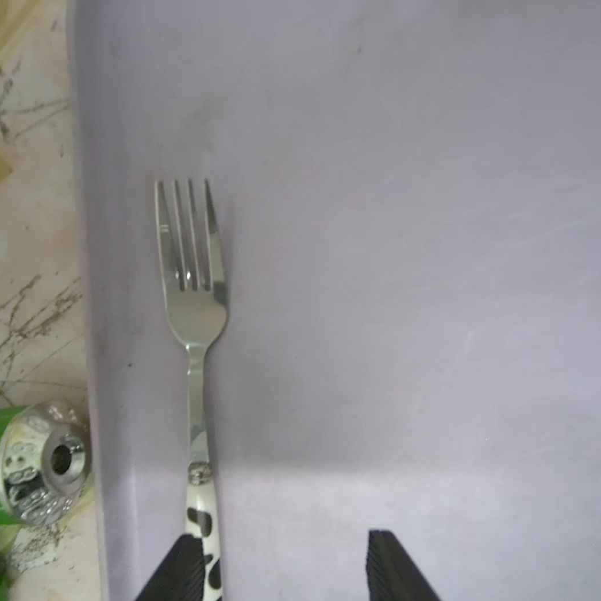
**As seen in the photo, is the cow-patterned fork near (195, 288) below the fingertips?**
no

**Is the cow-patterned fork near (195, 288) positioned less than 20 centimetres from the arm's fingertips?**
yes

